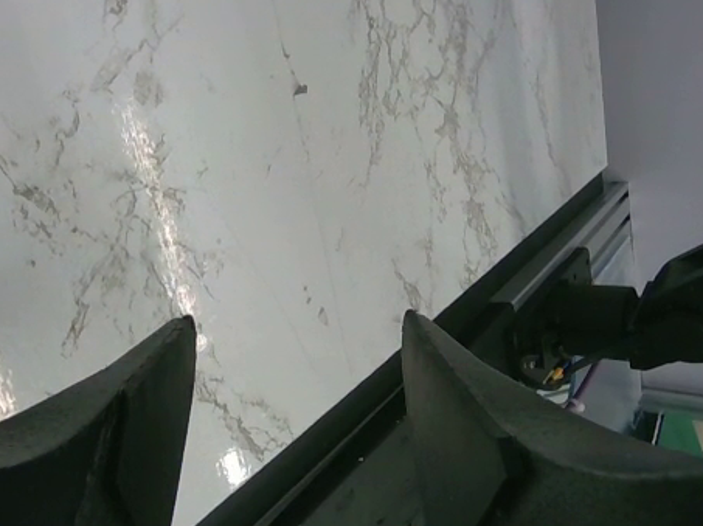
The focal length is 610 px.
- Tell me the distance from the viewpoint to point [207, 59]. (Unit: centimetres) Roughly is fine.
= 24
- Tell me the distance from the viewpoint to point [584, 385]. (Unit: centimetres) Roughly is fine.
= 60
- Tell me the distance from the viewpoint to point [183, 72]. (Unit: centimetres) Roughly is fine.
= 23
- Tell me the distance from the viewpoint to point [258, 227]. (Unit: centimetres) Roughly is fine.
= 26
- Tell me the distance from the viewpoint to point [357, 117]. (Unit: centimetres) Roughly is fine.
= 32
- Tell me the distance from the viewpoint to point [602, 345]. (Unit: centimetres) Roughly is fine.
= 50
